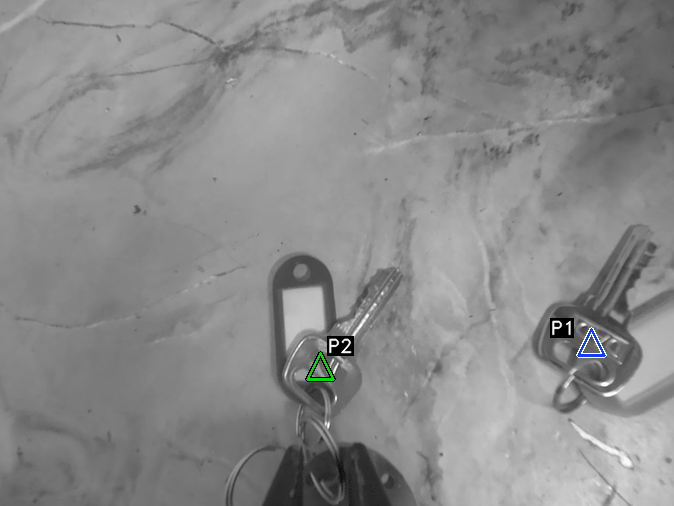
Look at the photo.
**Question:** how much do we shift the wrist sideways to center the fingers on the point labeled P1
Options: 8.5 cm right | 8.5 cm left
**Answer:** 8.5 cm right

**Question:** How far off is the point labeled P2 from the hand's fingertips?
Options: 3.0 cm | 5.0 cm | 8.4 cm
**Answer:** 3.0 cm

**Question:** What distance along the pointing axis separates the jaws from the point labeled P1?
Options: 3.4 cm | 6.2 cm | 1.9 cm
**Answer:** 1.9 cm

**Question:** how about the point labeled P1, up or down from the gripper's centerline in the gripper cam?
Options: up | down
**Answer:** up

